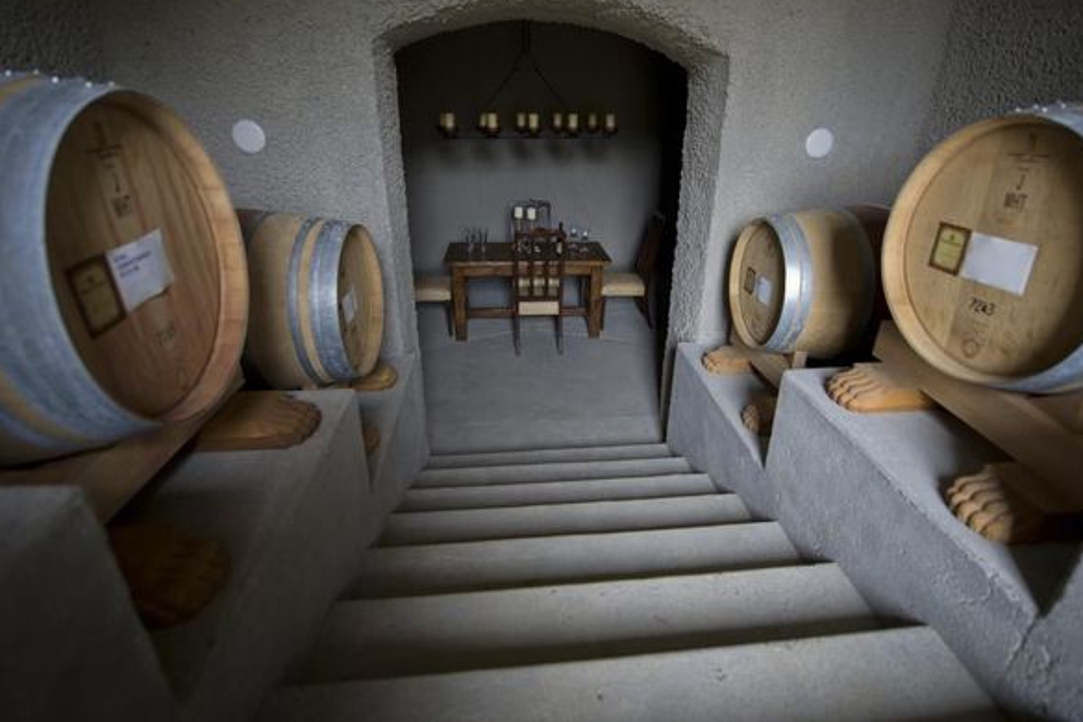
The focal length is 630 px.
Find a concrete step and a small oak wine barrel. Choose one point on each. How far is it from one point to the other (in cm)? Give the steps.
Concrete step: at (582, 619), depth ≈ 189.1 cm
Small oak wine barrel: at (311, 298), depth ≈ 226.4 cm
Gap across the image ≈ 136.0 cm
Depth gap = 226.4 − 189.1 = 37.3 cm
Distance = √(gap across the image² + depth gap²) = √(136.0² + 37.3²) = 141.0 cm
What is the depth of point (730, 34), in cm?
293.1
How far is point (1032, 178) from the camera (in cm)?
163.0
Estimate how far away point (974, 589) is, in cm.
159.3
